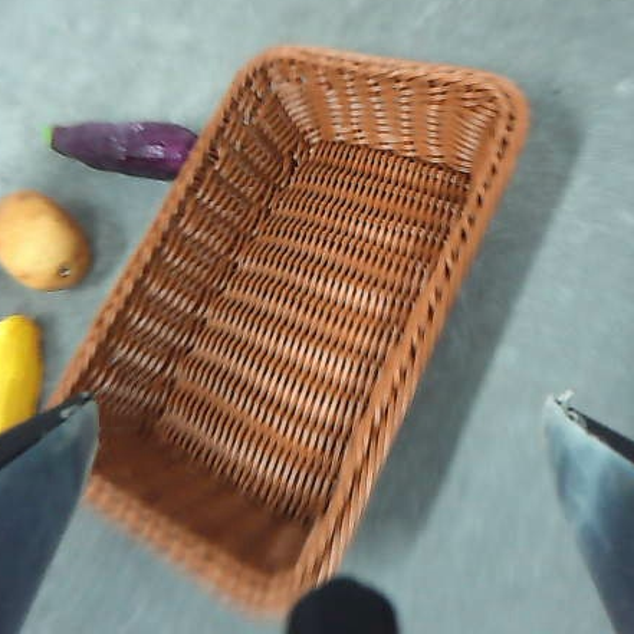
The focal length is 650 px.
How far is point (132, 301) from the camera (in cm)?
37.2
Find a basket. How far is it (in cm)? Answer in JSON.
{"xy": [308, 304], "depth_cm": 39.4}
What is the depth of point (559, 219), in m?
0.371
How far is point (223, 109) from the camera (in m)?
0.402
